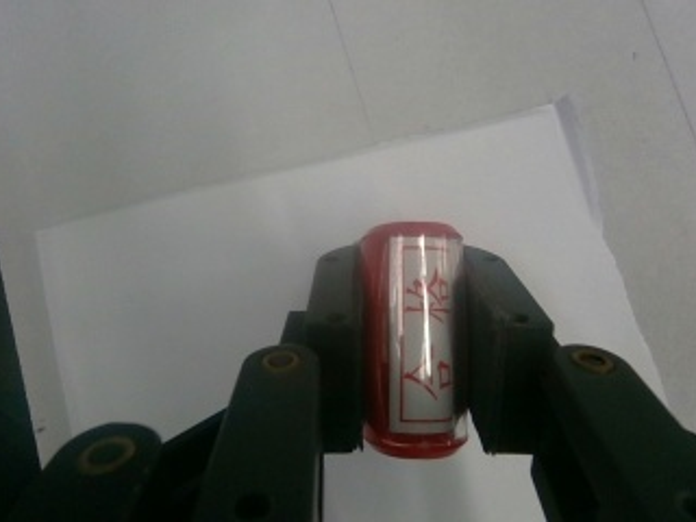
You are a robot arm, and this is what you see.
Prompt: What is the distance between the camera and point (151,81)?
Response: 13.5 cm

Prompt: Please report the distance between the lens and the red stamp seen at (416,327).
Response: 8.8 cm

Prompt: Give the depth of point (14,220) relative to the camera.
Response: 13.0 cm

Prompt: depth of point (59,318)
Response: 12.7 cm

